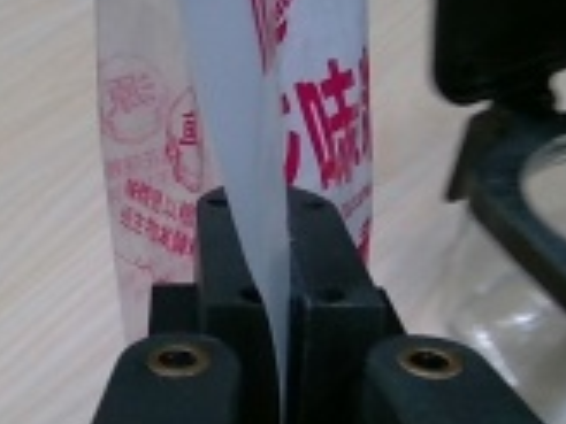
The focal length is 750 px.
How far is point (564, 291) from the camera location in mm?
220

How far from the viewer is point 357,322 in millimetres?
82

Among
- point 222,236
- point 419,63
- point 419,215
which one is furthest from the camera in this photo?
point 419,63

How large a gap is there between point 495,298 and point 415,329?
3.5cm

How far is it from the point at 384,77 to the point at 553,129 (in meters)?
0.169

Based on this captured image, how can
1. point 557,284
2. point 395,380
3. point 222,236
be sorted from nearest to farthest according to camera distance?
point 395,380
point 222,236
point 557,284

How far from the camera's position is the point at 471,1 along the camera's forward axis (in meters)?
0.234

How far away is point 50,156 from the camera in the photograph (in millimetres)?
385

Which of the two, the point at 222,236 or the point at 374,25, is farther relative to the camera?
the point at 374,25

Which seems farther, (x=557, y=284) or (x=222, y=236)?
(x=557, y=284)

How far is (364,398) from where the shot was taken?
7.6cm

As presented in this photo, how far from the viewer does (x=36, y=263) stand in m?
0.333

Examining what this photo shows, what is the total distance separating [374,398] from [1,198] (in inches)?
12.91

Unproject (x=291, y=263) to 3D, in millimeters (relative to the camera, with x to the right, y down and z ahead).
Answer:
(1, 6, 91)

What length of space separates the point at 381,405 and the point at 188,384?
0.73 inches

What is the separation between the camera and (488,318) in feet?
0.996

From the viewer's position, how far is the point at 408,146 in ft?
1.244

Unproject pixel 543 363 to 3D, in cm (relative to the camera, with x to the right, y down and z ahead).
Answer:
(9.8, 5.8, 29.0)

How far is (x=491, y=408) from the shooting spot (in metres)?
0.069

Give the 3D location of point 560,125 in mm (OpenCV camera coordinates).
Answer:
(92, -28, 260)

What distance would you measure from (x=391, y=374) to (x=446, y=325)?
0.785ft

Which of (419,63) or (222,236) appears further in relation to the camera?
(419,63)
